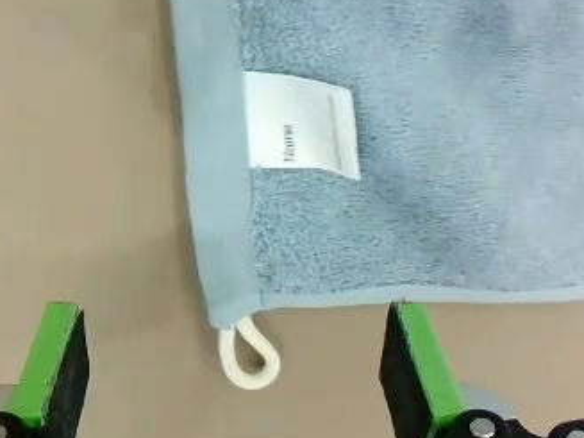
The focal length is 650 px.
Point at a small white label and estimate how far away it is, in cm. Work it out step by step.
Pixel: (302, 118)
Opposite edges: (247, 118), (353, 131)
Size in the image = √((353 - 247)² + (131 - 118)²) = 107 px
True size ≈ 3.2 cm
Depth = focal length × true size / size in the image = 650 × 3.2 / 107 = 19.4 cm
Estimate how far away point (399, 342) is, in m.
0.12
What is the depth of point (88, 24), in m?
0.18
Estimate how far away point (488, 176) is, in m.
0.20
